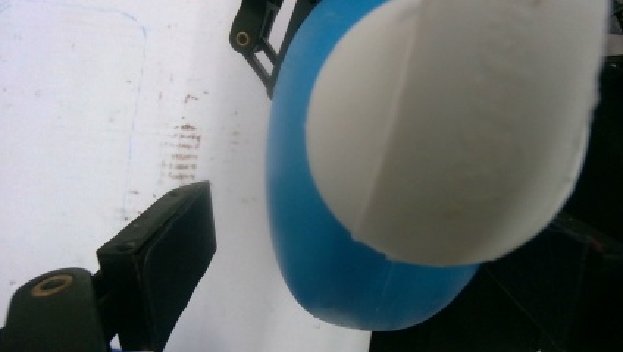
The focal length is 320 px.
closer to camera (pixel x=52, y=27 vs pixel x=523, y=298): pixel x=523, y=298
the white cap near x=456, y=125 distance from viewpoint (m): 0.05
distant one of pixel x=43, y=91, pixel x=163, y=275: pixel x=43, y=91
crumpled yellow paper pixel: No crumpled yellow paper visible.
